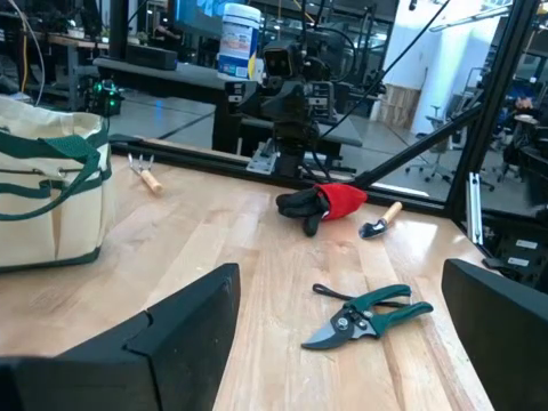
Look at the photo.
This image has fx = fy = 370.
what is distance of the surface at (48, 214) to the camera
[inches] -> 14.1
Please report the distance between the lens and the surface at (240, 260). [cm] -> 46.2
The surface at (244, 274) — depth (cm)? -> 43.3
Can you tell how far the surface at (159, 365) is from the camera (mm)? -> 62
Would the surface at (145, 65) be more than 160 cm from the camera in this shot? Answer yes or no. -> No.
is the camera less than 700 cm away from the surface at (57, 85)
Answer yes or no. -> Yes.
